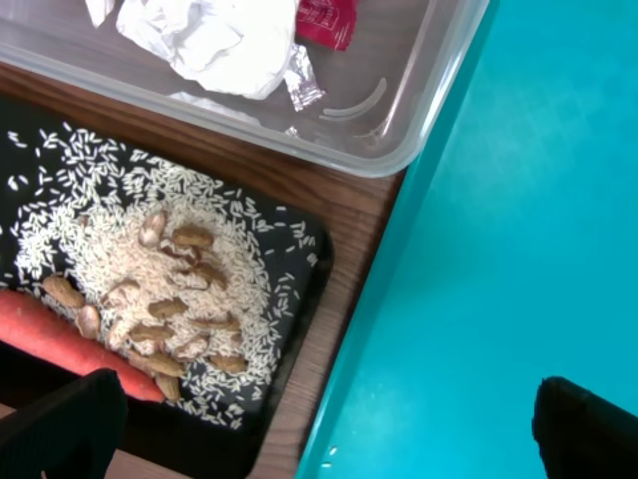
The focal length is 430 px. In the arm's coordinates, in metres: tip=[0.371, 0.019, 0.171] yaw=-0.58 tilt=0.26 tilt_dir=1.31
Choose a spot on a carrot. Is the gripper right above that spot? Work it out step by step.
Carrot: pixel (17, 319)
Spot straight below the gripper: (354, 236)
Error right in the image ≈ -0.216 m
Error up in the image ≈ -0.058 m
Image right, in the arm's axes = (cos(yaw), sin(yaw)) = (cos(-0.58), sin(-0.58)) = (0.836, -0.548)
Image up, in the arm's axes = (-sin(yaw), cos(yaw)) = (0.548, 0.836)
Move = error right × image right + error up × image up = -0.216 × (0.836, -0.548) + (-0.058) × (0.548, 0.836) = (-0.212, 0.070) m
New position = tip + move = (0.371, 0.019) + (-0.212, 0.070) = (0.159, 0.089) m
Distance to move = √((-0.212)² + 0.070²) = 0.223 m
Lined up (within 0.02 m)? 0.223 ≥ 0.02, so no
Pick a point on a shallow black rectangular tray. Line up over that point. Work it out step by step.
Shallow black rectangular tray: pixel (204, 450)
Spot straight below the gripper: (354, 236)
Error right in the image ≈ -0.098 m
Error up in the image ≈ -0.149 m
Image right, in the arm's axes = (cos(yaw), sin(yaw)) = (cos(-0.58), sin(-0.58)) = (0.836, -0.548)
Image up, in the arm's axes = (-sin(yaw), cos(yaw)) = (0.548, 0.836)
Move = error right × image right + error up × image up = -0.098 × (0.836, -0.548) + (-0.149) × (0.548, 0.836) = (-0.164, -0.071) m
New position = tip + move = (0.371, 0.019) + (-0.164, -0.071) = (0.207, -0.052) m
Distance to move = √((-0.164)² + (-0.071)²) = 0.179 m
Lined up to begin with (within 0.02 m)? 0.179 ≥ 0.02, so no
